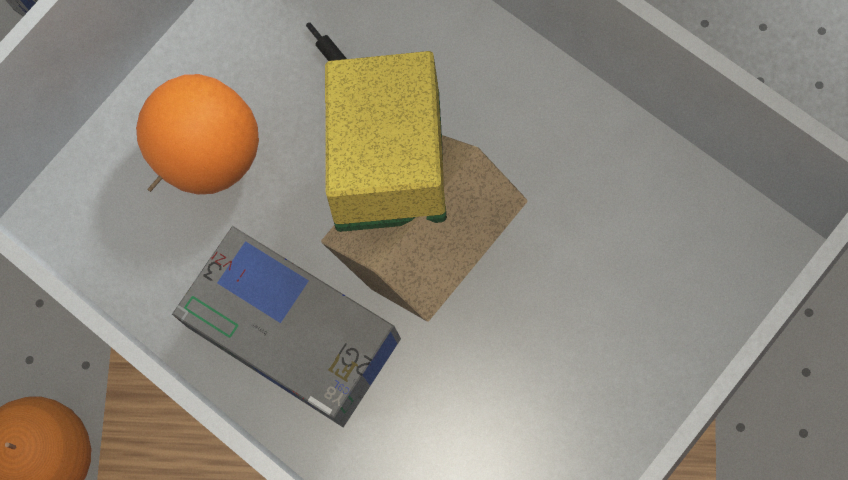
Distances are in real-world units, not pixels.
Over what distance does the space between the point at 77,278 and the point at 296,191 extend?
135 mm

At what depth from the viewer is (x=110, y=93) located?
89.4 centimetres

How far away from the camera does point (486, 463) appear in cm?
81.7

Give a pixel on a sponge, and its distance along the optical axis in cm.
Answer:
(383, 141), 77.0 cm

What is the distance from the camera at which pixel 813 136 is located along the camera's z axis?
727 mm

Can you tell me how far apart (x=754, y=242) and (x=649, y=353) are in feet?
0.282

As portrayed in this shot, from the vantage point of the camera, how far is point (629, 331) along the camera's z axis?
2.719 feet

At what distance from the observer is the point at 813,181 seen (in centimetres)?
77.4

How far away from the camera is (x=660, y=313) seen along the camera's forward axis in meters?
0.830

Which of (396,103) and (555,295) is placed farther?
(555,295)

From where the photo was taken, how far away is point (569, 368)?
82.7 centimetres

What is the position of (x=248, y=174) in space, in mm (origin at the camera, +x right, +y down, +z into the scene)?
(-102, -38, 873)

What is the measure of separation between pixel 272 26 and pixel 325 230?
0.431 feet

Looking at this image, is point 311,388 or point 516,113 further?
point 516,113

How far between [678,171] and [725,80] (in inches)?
4.49

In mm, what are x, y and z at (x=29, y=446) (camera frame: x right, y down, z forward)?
(-206, 108, 787)

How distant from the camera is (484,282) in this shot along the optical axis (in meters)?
0.844
